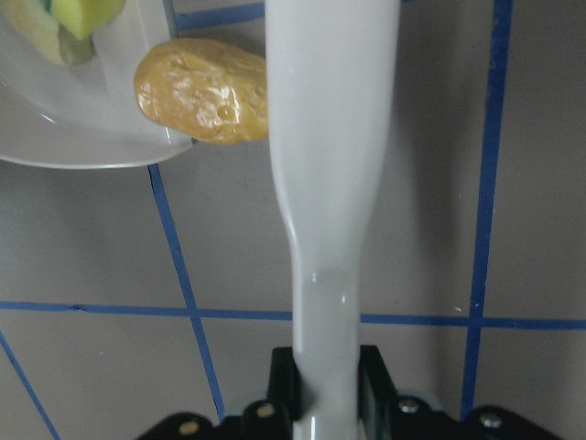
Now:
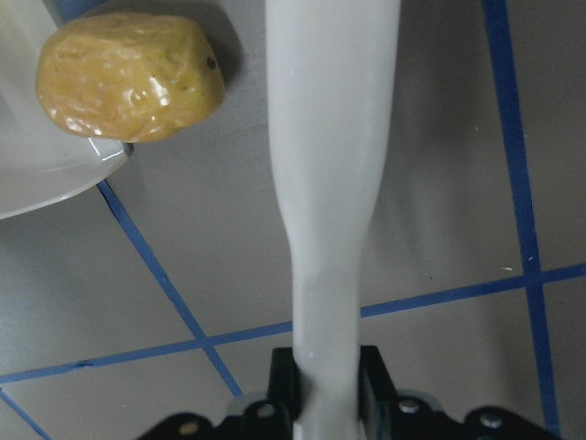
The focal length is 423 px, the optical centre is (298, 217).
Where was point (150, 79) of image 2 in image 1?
[239, 102]
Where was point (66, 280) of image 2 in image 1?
[91, 231]
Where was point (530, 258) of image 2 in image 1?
[476, 305]
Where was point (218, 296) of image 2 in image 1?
[219, 276]
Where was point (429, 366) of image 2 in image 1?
hidden
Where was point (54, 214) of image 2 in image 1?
[102, 175]
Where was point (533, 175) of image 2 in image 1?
[493, 242]
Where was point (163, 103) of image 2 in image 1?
[242, 121]
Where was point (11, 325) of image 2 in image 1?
[24, 258]
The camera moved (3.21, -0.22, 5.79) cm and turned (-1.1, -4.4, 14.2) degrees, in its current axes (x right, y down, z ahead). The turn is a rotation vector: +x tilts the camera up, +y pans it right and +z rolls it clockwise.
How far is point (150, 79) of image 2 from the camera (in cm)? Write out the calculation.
In image 1: (239, 102)
Lens distortion: small
Without the rotation = (239, 102) rotated by (1.1, 4.4, -14.2) degrees = (244, 108)
Disparity in x = 244 - 150 = 94 px
Pixels from centre = 244 - 298 = -54 px
Depth = (focal length · move right - pixels from centre · move ahead) / disparity = (423 · 3.21 - (-54) · 5.79) / 94 = (1357.83 - (-312.66)) / 94 = 1670.49 / 94 = 17.8 cm
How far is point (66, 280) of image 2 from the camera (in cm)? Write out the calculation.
In image 1: (91, 231)
Lens distortion: small
Without the rotation = (91, 231) rotated by (1.1, 4.4, -14.2) degrees = (138, 267)
Disparity in x = 138 - 66 = 72 px
Pixels from centre = 138 - 298 = -160 px
Depth = (focal length · move right - pixels from centre · move ahead) / disparity = (423 · 3.21 - (-160) · 5.79) / 72 = (1357.83 - (-926.4)) / 72 = 2284.23 / 72 = 31.7 cm
